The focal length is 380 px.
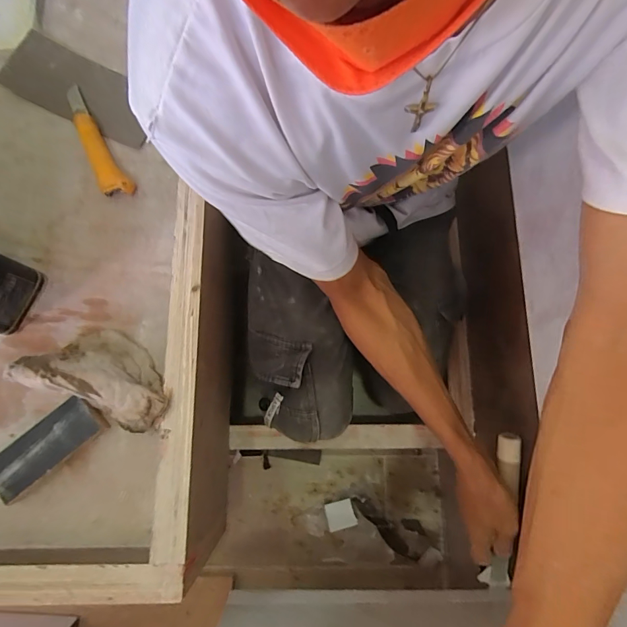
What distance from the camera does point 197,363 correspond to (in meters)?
0.423

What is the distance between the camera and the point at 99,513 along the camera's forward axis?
43.2 centimetres

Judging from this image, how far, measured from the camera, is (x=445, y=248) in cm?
60.6

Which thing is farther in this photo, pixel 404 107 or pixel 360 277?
pixel 360 277

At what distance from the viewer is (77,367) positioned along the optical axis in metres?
0.417

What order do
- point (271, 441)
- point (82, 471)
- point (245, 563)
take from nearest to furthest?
point (82, 471), point (271, 441), point (245, 563)

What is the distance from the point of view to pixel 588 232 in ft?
0.752

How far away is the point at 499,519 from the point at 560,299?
25.1 centimetres

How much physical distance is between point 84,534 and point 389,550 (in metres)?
0.538

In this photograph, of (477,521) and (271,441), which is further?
(271,441)

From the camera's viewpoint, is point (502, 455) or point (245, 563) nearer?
point (502, 455)

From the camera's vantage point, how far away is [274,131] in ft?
0.768

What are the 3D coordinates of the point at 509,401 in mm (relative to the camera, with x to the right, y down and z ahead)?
(251, 113, 490)

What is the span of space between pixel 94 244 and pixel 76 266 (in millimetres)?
37

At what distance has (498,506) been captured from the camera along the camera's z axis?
0.428 meters

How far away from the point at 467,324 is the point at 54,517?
0.612 m

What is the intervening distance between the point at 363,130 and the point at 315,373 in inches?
12.21

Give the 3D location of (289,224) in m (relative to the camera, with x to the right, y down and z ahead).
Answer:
(-0.020, -0.074, 0.318)

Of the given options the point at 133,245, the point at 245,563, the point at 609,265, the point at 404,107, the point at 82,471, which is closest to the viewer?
the point at 609,265

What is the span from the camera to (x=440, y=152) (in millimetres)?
307

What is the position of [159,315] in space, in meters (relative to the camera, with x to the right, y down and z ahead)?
(-0.191, 0.003, 0.475)

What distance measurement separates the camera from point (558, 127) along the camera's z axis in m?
0.371

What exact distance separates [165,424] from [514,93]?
0.417 m
